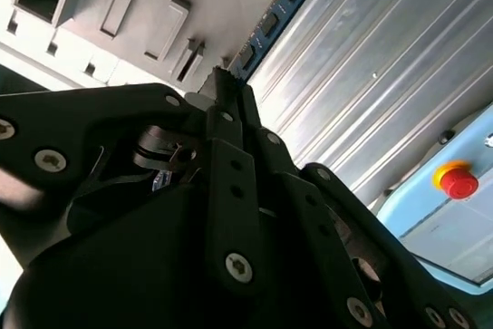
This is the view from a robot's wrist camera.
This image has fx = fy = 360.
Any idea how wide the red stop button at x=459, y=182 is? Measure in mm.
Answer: 29 mm.
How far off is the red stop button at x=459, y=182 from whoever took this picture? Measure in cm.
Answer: 33.2 cm.
